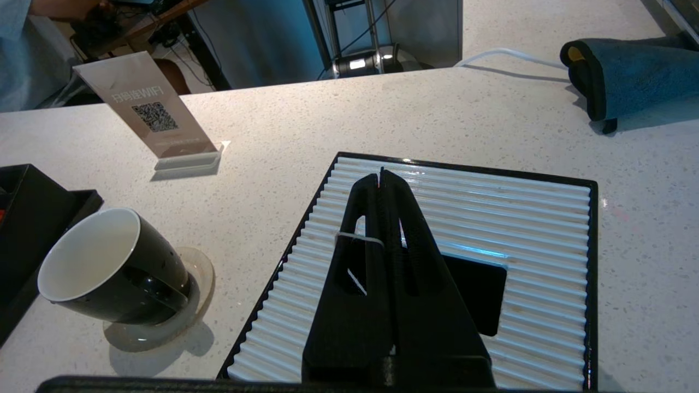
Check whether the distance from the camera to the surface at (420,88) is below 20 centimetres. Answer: no
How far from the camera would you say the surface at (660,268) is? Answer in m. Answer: 0.266 metres
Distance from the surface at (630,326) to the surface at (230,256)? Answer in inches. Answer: 14.0 inches
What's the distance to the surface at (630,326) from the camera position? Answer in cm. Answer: 24.8 centimetres
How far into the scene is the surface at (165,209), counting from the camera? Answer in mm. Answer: 454 millimetres
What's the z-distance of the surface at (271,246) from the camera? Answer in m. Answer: 0.373 metres
